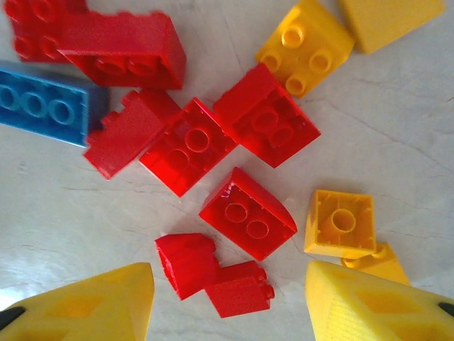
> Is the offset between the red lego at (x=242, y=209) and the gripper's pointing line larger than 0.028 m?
no
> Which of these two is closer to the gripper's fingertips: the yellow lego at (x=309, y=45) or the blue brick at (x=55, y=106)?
yellow lego
